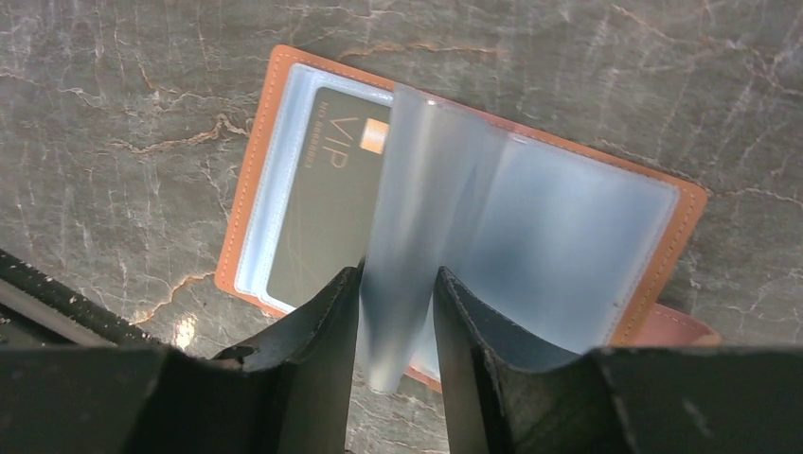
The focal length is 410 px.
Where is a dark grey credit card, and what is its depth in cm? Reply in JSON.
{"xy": [325, 234], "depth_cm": 16.5}
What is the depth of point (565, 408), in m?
0.038
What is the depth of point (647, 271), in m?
0.138
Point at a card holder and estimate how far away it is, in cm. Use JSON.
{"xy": [556, 224], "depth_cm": 13.6}
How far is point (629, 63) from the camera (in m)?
0.131
